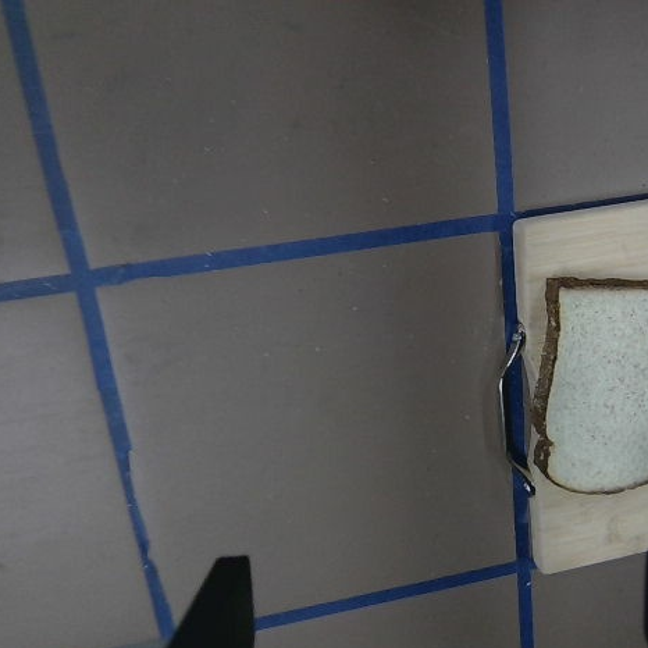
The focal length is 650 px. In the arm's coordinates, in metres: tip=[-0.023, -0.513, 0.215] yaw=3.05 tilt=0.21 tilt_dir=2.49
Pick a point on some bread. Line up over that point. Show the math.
Bread: at (626, 341)
Where the gripper would land: (346, 348)
Offset right in the image ≈ 0.165 m
Offset up in the image ≈ 0.000 m
Image right, in the arm's axes = (cos(yaw), sin(yaw)) = (cos(3.05), sin(3.05)) = (-0.996, 0.091)
Image up, in the arm's axes = (-sin(yaw), cos(yaw)) = (-0.091, -0.996)
Move = offset right · image right + offset up · image up = 0.165 · (-0.996, 0.091) + 0.000 · (-0.091, -0.996) = (-0.164, 0.015) m
Goal = tip + move = (-0.023, -0.513) + (-0.164, 0.015) = (-0.187, -0.498) m
Length of the move = √((-0.164)² + 0.015²) = 0.165 m
Lined up before moving (within 0.02 m)? 0.165 ≥ 0.02, so no
